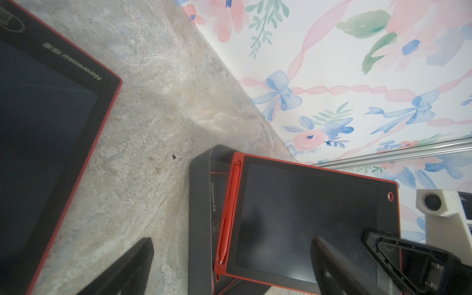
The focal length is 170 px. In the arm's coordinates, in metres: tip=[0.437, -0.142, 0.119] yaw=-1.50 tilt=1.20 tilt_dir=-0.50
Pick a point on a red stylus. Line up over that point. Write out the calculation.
Red stylus: pixel (230, 212)
Going straight down, the gripper lands at: (139, 239)
Offset right in the image ≈ 0.088 m
Offset up in the image ≈ 0.027 m
Image right, in the arm's axes = (cos(yaw), sin(yaw)) = (cos(-1.50), sin(-1.50)) = (0.071, -0.997)
Image up, in the arm's axes = (-sin(yaw), cos(yaw)) = (0.997, 0.071)
Move = offset right · image right + offset up · image up = 0.088 · (0.071, -0.997) + 0.027 · (0.997, 0.071) = (0.033, -0.086) m
New position = tip + move = (0.437, -0.142) + (0.033, -0.086) = (0.470, -0.228) m
Length of the move = √(0.033² + (-0.086)²) = 0.092 m
Lined up before moving (within 0.02 m)? 0.092 ≥ 0.02, so no
